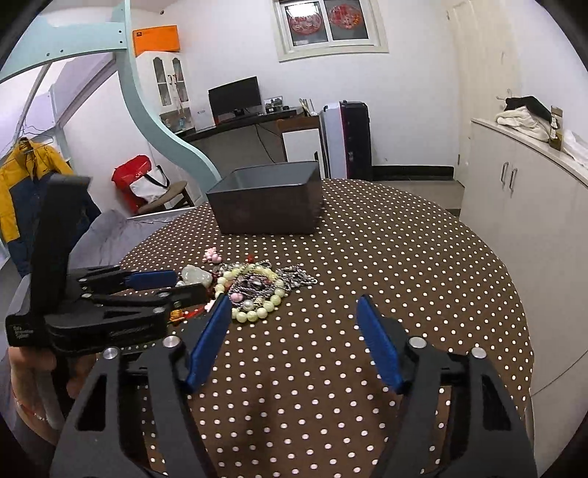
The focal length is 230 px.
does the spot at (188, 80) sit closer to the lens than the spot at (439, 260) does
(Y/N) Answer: N.
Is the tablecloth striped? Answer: No, the tablecloth has polka dots.
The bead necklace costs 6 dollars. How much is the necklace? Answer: The necklace costs 6 dollars.
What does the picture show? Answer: A black gripper with blue-tipped fingers faces a pile of beaded jewelry and a dark open box on a table, with another handheld gripper at the left and a room behind.
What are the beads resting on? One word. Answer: Table
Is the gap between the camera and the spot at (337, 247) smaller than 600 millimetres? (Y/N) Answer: Y.
